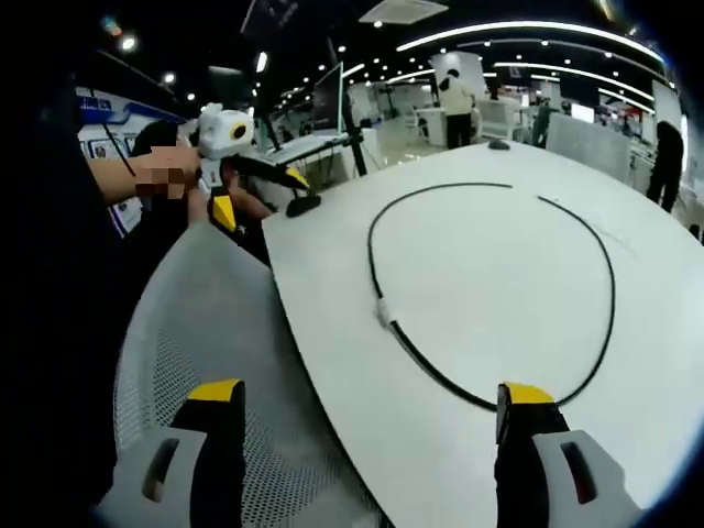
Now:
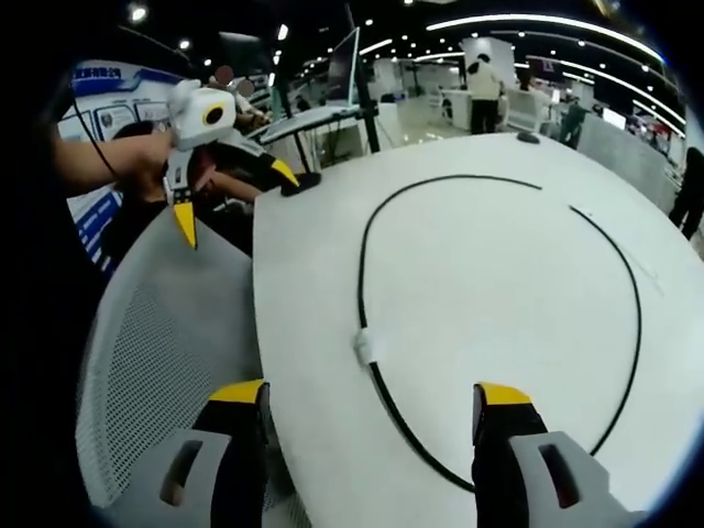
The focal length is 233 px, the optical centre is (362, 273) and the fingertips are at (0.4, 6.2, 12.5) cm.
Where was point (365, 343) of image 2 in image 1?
[385, 307]
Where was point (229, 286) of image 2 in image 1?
[254, 296]
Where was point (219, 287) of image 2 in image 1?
[246, 297]
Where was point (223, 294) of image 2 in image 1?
[251, 303]
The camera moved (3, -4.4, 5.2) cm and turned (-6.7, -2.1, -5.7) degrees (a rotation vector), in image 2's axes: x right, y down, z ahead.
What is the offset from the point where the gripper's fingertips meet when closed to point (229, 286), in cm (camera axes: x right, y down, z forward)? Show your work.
In image 1: (254, 296)
Lens distortion: too large to triangulate
Depth by eye: about 28.6 cm
Right of the camera: about -18.5 cm
Down from the camera: about 1.9 cm
Offset = (right, down, depth) - fingertips = (-18.5, 1.9, 28.6) - (0.4, 6.2, 12.5) = (-18.9, -4.3, 16.1) cm
Between the fingers? no
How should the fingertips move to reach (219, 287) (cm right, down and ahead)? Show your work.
In image 1: (246, 297)
Lens distortion: too large to triangulate
Depth by eye: about 26.9 cm
Right of the camera: about -19.1 cm
Down from the camera: about 1.9 cm
Offset = (right, down, depth) - fingertips = (-19.1, 1.9, 26.9) - (0.4, 6.2, 12.5) = (-19.5, -4.3, 14.4) cm
Between the fingers? no
